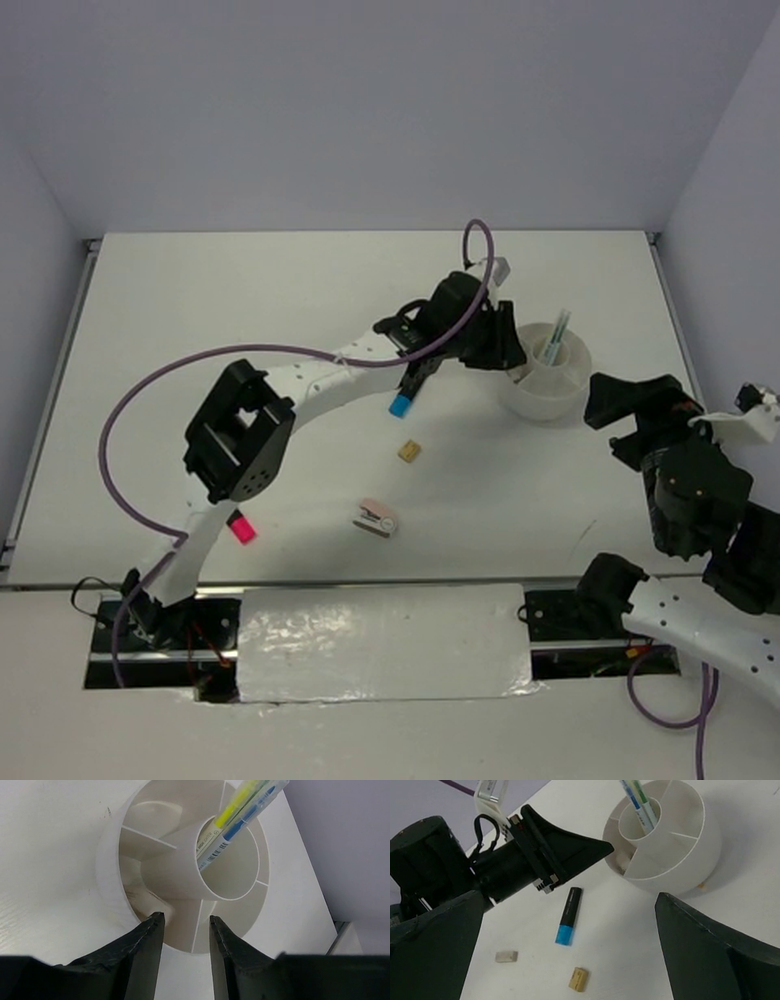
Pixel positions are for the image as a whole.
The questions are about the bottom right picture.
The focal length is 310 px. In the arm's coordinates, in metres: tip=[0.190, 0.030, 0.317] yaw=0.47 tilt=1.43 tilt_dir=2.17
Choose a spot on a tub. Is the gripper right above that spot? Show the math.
Tub: pixel (664, 842)
Where the gripper would land: (748, 978)
Offset right in the image ≈ -0.039 m
Offset up in the image ≈ 0.152 m
Image right, in the arm's axes = (cos(yaw), sin(yaw)) = (cos(0.47), sin(0.47)) = (0.892, 0.453)
Image up, in the arm's axes = (-sin(yaw), cos(yaw)) = (-0.453, 0.892)
Move = offset right × image right + offset up × image up = -0.039 × (0.892, 0.453) + 0.152 × (-0.453, 0.892) = (-0.104, 0.118) m
Goal = tip + move = (0.190, 0.030) + (-0.104, 0.118) = (0.086, 0.148) m
Length of the move = √((-0.104)² + 0.118²) = 0.157 m
Lined up (within 0.02 m)? 0.157 ≥ 0.02, so no
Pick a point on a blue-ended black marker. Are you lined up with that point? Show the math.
Blue-ended black marker: pixel (568, 917)
Where the gripper would land: (748, 978)
Offset right in the image ≈ -0.260 m
Offset up in the image ≈ 0.123 m
Image right, in the arm's axes = (cos(yaw), sin(yaw)) = (cos(0.47), sin(0.47)) = (0.892, 0.453)
Image up, in the arm's axes = (-sin(yaw), cos(yaw)) = (-0.453, 0.892)
Move = offset right × image right + offset up × image up = -0.260 × (0.892, 0.453) + 0.123 × (-0.453, 0.892) = (-0.288, -0.008) m
Goal = tip + move = (0.190, 0.030) + (-0.288, -0.008) = (-0.098, 0.022) m
Length of the move = √((-0.288)² + (-0.008)²) = 0.288 m
Lined up (within 0.02 m)? 0.288 ≥ 0.02, so no
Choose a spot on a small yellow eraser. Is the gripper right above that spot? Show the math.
Small yellow eraser: pixel (578, 979)
Where the gripper would land: (748, 978)
Offset right in the image ≈ -0.240 m
Offset up in the image ≈ 0.019 m
Image right, in the arm's axes = (cos(yaw), sin(yaw)) = (cos(0.47), sin(0.47)) = (0.892, 0.453)
Image up, in the arm's axes = (-sin(yaw), cos(yaw)) = (-0.453, 0.892)
Move = offset right × image right + offset up × image up = -0.240 × (0.892, 0.453) + 0.019 × (-0.453, 0.892) = (-0.223, -0.092) m
Goal = tip + move = (0.190, 0.030) + (-0.223, -0.092) = (-0.033, -0.062) m
Length of the move = √((-0.223)² + (-0.092)²) = 0.241 m
Lined up (within 0.02 m)? 0.241 ≥ 0.02, so no
